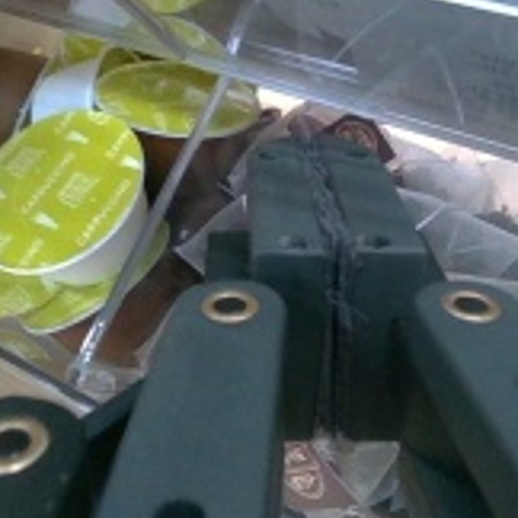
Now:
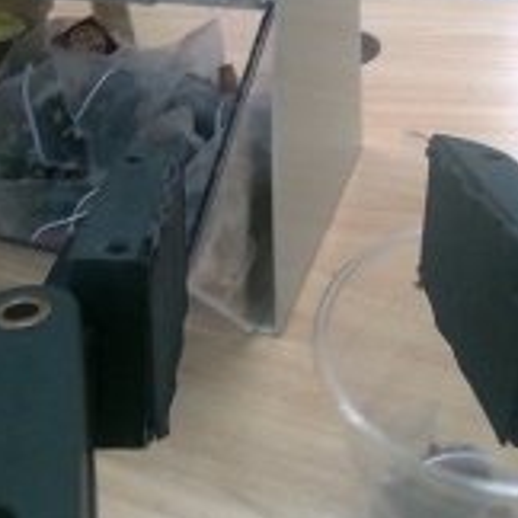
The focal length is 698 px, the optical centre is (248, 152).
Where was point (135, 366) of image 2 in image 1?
on the gripper
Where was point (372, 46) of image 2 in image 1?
out of view
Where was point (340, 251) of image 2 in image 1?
out of view
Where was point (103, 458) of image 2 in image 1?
out of view
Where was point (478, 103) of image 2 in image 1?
out of view
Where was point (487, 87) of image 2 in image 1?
out of view
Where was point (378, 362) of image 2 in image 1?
out of view
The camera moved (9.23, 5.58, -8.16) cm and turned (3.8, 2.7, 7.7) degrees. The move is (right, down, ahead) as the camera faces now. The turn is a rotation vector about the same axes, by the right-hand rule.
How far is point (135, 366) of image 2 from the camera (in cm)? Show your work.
In image 1: it moves with the camera, so can't triangulate
Estimated depth ≈ 7.5 cm
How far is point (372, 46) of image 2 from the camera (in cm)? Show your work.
In image 1: out of view, so can't triangulate
Estimated depth ≈ 43.4 cm
